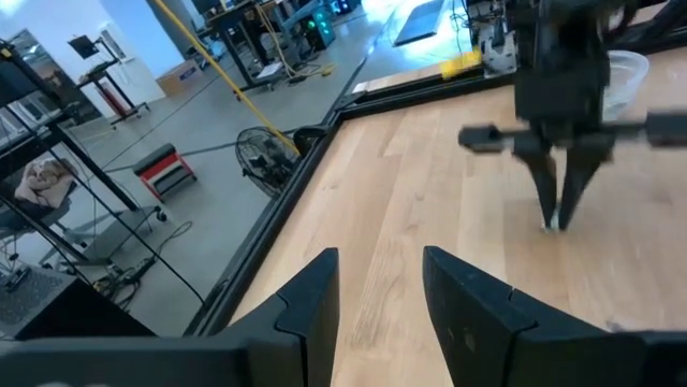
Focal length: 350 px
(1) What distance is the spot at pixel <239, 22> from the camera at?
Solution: 403.9 cm
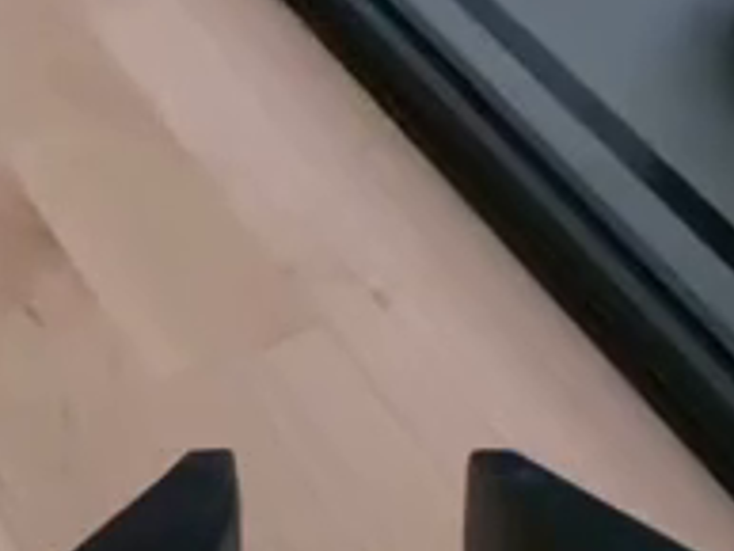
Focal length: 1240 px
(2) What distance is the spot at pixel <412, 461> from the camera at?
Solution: 28.4 cm
